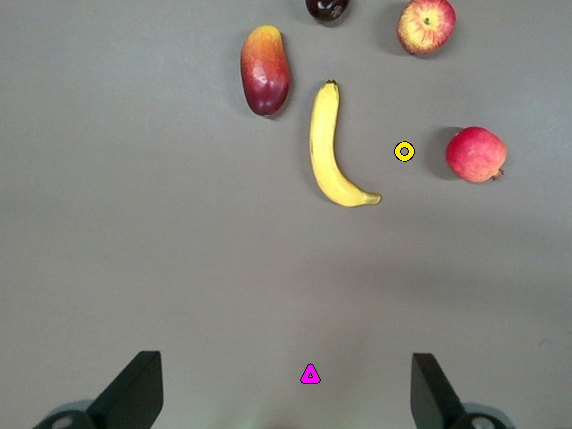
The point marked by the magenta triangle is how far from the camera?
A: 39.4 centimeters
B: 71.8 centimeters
B

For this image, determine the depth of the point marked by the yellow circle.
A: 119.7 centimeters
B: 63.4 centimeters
B

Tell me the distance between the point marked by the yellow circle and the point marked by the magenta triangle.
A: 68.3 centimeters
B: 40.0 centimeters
B

